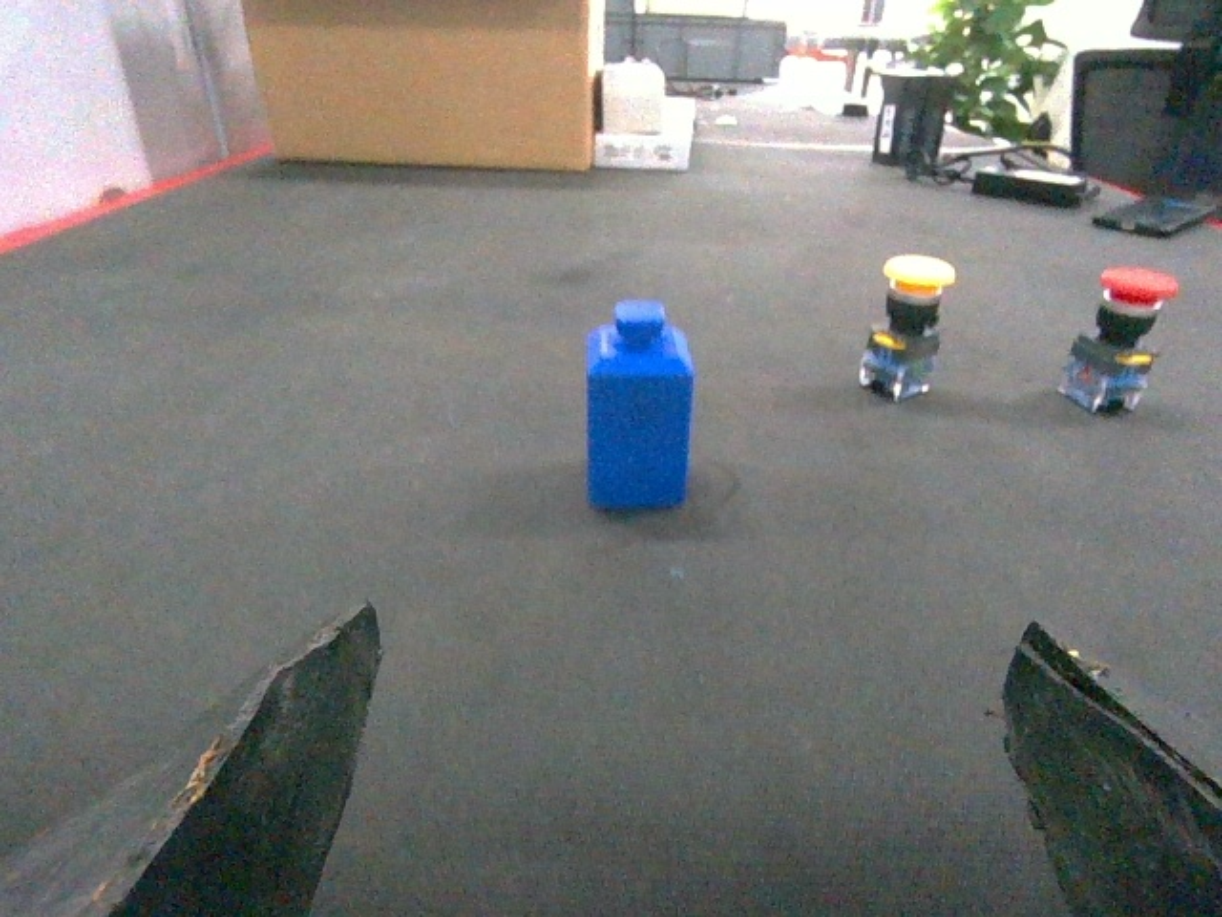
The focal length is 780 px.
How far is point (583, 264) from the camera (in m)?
0.712
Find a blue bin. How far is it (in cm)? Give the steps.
Location: (638, 362)
Edge pixels: (639, 300), (642, 507)
Apparent size = √((642 - 639)² + (507 - 300)²) = 207 px
Real size ≈ 9.5 cm
Distance = focal length × real size / apparent size = 780 × 9.5 / 207 = 35.8 cm
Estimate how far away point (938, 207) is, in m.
0.974
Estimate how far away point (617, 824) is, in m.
0.235
